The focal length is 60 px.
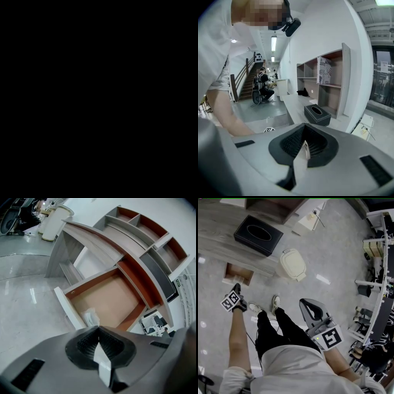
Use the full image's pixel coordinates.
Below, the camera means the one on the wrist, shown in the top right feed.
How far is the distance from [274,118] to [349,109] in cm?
139.7

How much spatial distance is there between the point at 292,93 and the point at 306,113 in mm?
1818

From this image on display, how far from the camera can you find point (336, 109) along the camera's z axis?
1.760 feet

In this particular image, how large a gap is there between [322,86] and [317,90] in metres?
0.235

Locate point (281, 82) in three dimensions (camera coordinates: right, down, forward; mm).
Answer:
(-489, -517, 1958)

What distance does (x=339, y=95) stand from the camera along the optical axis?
0.483 meters

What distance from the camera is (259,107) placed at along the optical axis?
176.2 cm

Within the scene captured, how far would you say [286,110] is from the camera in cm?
158.7

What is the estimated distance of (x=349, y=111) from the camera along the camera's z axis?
399mm

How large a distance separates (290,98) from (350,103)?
2.791ft

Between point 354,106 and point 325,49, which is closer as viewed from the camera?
point 354,106

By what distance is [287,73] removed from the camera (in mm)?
2464

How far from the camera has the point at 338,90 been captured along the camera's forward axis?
0.480 metres

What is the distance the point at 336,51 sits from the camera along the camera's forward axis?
0.953ft

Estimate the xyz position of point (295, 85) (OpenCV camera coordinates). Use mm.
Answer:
(-22, -383, 1757)

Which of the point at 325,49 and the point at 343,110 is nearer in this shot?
the point at 343,110

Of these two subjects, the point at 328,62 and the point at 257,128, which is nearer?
the point at 328,62

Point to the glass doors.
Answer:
(390, 78)
